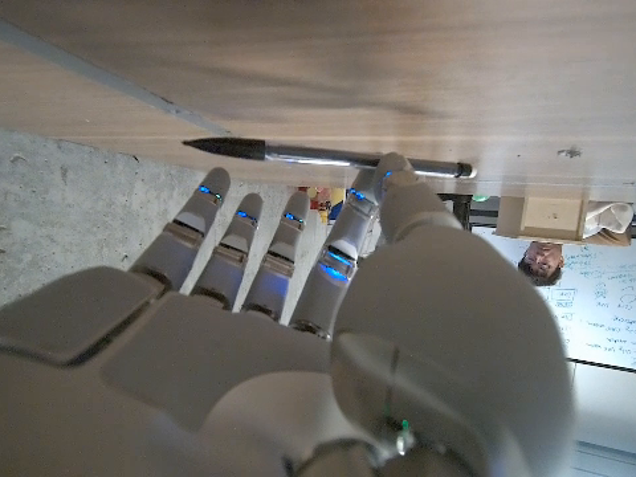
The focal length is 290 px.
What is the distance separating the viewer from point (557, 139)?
0.20m

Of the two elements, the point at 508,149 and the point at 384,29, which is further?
the point at 508,149

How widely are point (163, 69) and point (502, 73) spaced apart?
143mm

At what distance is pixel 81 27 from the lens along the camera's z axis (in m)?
0.10

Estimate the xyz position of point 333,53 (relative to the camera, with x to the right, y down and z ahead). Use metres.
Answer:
(0.006, -0.064, 0.111)

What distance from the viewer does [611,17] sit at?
8.5cm

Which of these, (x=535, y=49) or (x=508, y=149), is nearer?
(x=535, y=49)

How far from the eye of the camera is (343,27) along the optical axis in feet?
0.31

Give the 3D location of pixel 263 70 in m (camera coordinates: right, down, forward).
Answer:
(-0.024, -0.067, 0.128)

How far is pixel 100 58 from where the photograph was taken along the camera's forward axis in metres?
0.13

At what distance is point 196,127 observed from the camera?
0.23 meters

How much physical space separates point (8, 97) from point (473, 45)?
26.4 centimetres

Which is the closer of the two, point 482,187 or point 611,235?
point 482,187

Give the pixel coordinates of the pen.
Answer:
[329, 157]

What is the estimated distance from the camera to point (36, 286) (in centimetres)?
31.2

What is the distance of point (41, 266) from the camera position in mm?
315

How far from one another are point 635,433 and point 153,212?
3265mm

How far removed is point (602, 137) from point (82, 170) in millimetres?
492
